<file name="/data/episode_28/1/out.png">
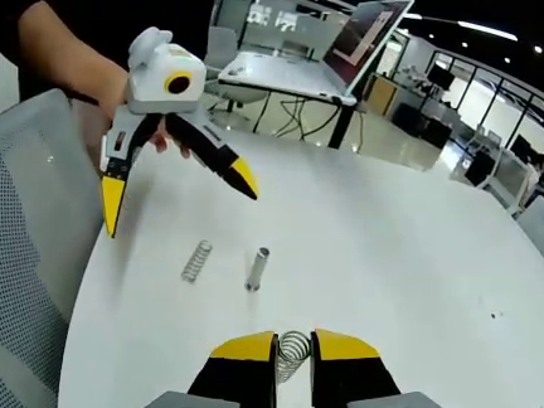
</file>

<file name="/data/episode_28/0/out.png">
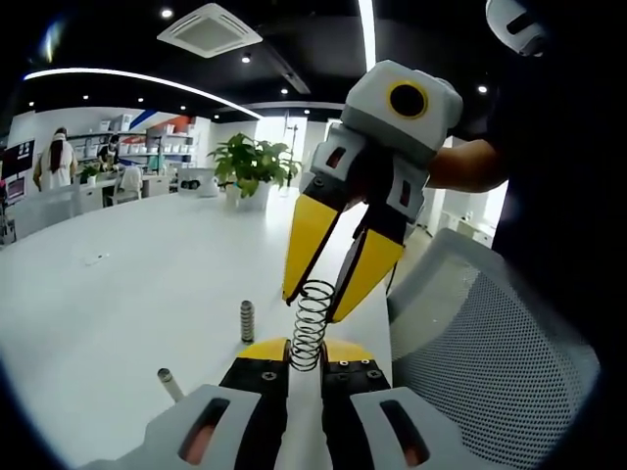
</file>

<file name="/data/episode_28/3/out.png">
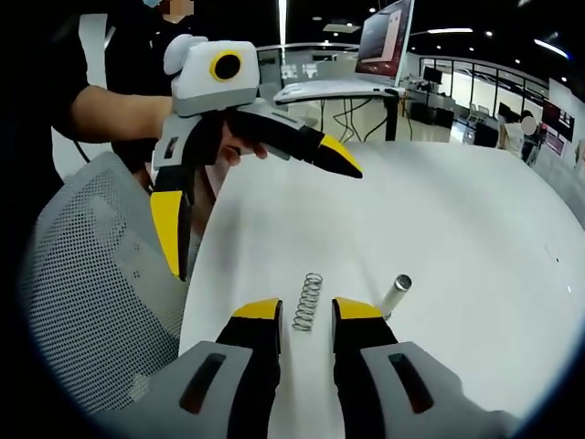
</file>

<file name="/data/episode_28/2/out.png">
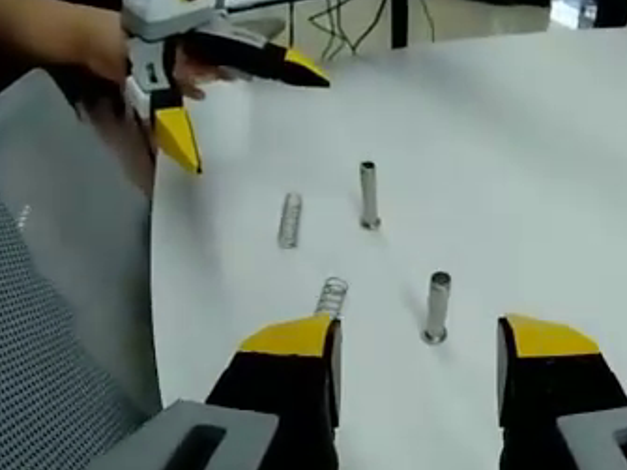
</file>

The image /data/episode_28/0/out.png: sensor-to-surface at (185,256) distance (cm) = 38.5
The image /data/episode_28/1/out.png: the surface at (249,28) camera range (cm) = 434.3
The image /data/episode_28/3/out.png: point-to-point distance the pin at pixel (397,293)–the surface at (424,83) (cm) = 538.8
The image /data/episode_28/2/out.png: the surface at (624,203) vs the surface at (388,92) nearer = surface at (624,203)
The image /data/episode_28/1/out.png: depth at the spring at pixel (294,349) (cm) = 11.1
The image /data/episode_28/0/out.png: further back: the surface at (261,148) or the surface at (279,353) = surface at (261,148)
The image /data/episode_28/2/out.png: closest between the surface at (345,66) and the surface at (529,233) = surface at (529,233)
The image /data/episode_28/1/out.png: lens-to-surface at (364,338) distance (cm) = 25.4
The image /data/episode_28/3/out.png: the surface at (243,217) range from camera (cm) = 25.9
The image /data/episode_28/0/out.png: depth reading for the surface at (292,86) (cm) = 384.6
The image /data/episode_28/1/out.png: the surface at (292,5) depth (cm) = 410.4
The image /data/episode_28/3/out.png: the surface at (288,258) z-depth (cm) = 19.9
